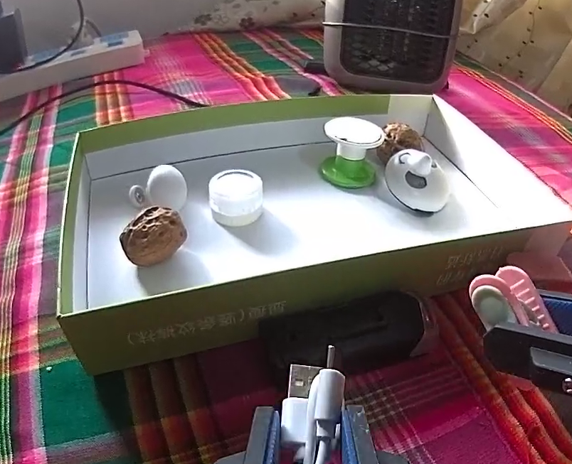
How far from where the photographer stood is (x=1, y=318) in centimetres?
17.2

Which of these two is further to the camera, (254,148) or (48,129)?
(48,129)

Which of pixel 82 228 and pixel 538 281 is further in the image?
pixel 82 228

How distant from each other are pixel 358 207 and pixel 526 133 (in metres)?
0.234

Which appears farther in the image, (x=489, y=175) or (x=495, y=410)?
(x=489, y=175)

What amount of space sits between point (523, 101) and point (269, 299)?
431 mm

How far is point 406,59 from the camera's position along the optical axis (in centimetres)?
35.7

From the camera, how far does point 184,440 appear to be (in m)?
0.136

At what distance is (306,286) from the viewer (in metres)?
0.156

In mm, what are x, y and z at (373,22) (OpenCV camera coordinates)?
(71, -183, 342)

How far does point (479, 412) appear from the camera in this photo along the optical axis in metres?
0.147

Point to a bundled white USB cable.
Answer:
(309, 429)

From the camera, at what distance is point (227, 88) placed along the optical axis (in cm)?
37.2

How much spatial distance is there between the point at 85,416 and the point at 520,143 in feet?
1.217

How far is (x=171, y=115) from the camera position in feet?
0.806

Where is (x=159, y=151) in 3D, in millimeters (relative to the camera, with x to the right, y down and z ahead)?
(-76, -50, 256)

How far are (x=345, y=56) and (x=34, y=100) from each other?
0.986 feet

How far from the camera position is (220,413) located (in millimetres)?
145
